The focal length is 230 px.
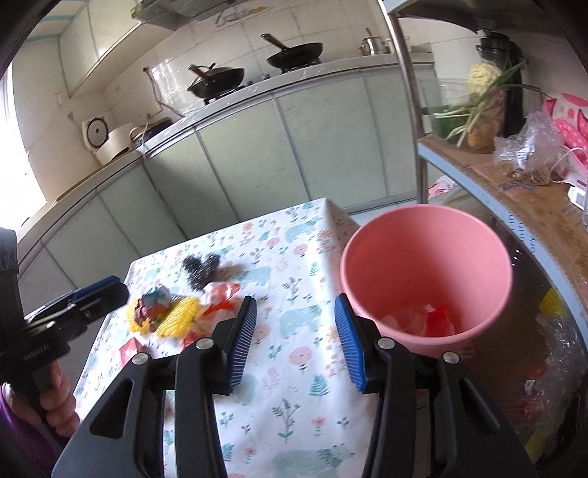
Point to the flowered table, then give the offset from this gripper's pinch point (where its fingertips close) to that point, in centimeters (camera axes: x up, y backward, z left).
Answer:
(294, 368), offset (-8.7, -7.1, 0.2)

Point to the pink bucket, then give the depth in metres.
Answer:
(426, 265), 0.337 metres

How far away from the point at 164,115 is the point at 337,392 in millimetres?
1823

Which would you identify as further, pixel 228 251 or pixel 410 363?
pixel 228 251

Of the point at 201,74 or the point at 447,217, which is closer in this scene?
the point at 447,217

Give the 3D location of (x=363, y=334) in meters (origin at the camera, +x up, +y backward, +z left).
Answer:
(-0.037, -0.084, -0.028)

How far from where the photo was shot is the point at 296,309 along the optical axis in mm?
259

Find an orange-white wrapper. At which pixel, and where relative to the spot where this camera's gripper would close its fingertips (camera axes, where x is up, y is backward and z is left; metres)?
[221, 298], offset (-0.035, -0.147, 0.097)

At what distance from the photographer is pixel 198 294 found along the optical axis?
1.102ft

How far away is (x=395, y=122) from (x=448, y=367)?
106.4cm

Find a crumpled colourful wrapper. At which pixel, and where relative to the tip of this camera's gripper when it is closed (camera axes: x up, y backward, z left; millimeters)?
(154, 300), offset (-39, -121, 185)

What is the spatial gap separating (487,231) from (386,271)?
0.572 ft

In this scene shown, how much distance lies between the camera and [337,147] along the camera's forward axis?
0.950 metres

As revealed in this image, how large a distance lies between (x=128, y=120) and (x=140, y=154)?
79.7cm

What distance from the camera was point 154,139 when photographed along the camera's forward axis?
882mm

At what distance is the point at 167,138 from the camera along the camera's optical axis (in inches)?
34.88

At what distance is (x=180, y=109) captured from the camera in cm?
126.1

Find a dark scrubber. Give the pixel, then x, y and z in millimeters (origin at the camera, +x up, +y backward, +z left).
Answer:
(200, 270), at (-43, -330, 147)

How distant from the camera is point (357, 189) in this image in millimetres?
1080

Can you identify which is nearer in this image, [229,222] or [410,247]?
[410,247]

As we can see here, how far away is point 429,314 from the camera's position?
0.326 m

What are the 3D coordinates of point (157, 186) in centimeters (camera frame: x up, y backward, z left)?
(31.1, -105.0, 75.7)
